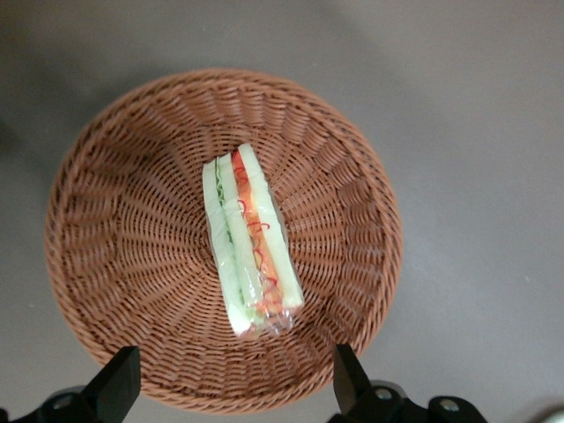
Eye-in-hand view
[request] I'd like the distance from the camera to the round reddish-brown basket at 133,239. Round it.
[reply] 32cm.
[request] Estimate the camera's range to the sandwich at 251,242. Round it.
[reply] 23cm.
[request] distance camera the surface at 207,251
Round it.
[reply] 31cm.
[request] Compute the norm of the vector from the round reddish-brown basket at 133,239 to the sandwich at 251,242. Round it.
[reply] 15cm.
